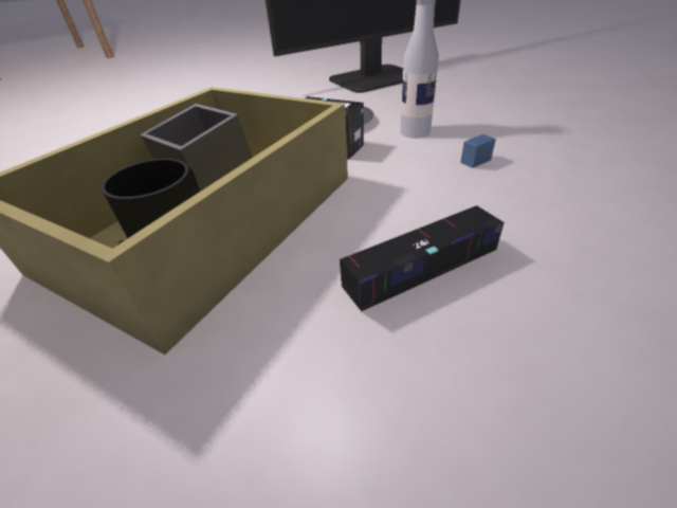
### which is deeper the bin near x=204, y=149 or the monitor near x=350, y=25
monitor

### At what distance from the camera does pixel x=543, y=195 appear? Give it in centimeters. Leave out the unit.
53.5

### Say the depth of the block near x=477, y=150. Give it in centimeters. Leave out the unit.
59.0

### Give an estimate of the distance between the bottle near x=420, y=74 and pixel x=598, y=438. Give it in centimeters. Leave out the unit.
58.0

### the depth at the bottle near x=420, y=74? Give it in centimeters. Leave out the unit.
63.9

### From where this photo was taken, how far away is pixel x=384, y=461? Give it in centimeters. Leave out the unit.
27.3

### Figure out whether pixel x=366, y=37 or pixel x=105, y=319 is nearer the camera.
pixel x=105, y=319

